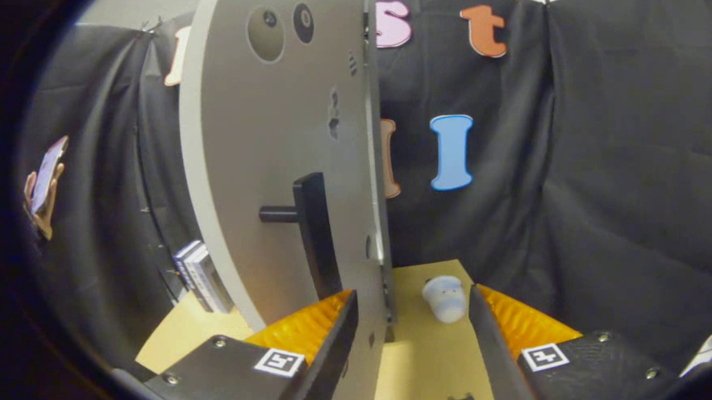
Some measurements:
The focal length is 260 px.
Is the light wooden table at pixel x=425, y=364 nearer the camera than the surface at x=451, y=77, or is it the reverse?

the light wooden table at pixel x=425, y=364

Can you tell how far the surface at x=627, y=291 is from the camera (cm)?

44.6 cm

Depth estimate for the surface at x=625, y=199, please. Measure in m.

0.466 m

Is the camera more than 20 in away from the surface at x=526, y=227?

yes

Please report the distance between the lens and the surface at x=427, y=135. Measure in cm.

84.9 cm

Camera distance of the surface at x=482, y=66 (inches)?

28.3 in

